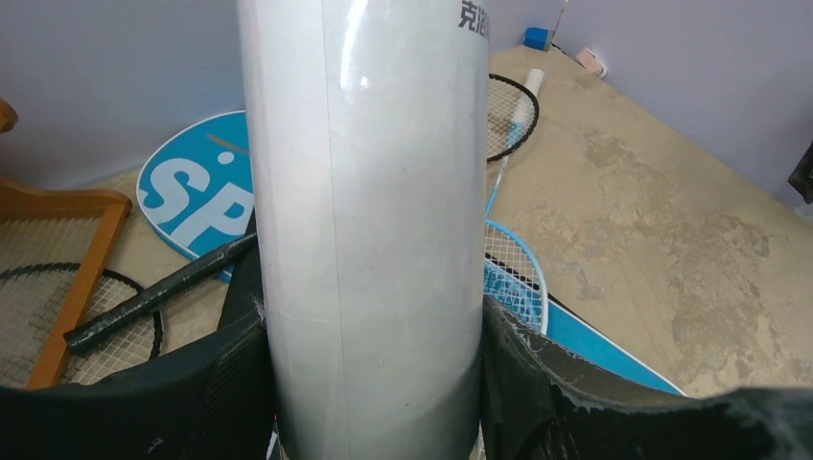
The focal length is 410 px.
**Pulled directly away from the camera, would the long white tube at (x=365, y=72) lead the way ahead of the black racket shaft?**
no

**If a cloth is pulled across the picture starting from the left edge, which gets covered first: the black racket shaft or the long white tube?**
the black racket shaft

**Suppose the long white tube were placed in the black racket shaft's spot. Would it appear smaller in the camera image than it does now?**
yes

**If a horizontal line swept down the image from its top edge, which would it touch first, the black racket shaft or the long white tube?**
the long white tube

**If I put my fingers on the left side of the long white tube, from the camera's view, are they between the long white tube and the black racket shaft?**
yes

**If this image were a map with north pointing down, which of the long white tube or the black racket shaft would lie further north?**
the black racket shaft

